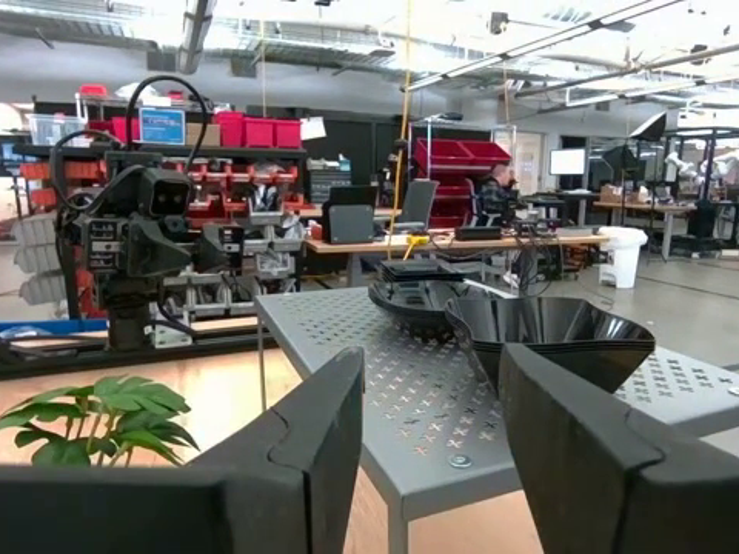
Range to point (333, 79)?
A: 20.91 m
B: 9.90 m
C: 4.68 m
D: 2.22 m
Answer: C
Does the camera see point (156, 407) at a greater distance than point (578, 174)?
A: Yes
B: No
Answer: B
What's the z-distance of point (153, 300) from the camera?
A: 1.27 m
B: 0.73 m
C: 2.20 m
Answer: B
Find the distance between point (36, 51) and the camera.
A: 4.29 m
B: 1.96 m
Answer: A
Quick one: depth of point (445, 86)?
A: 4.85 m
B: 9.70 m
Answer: A
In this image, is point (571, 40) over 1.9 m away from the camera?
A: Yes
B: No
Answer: A
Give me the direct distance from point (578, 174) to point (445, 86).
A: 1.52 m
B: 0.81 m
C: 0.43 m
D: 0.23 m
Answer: A
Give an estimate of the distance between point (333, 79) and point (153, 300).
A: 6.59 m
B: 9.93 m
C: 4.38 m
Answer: C
